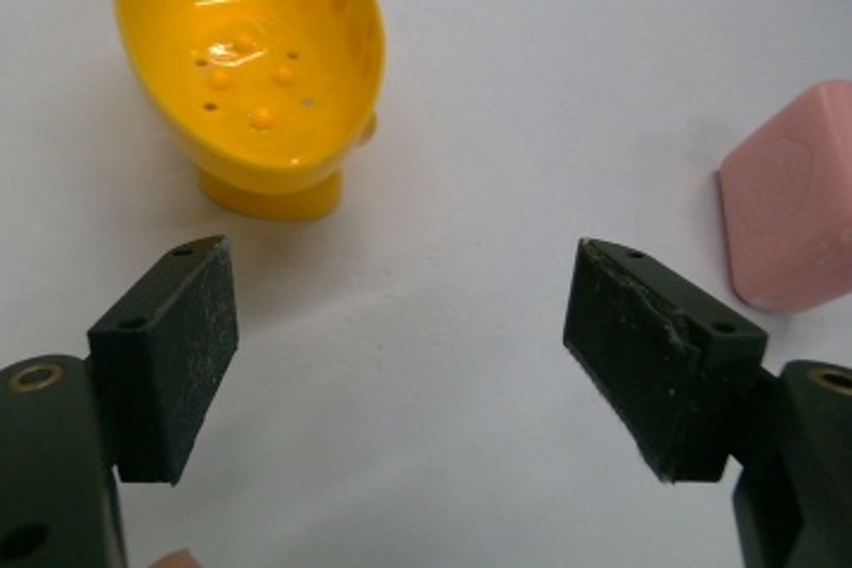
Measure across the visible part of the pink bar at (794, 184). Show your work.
Actual size ≈ 8.0 cm
Opposite edges: (794, 100), (794, 311)
Size in the image = 311 − 100 = 211 px
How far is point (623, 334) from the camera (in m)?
0.088
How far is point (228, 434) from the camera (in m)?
0.142
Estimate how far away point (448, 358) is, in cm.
16.3
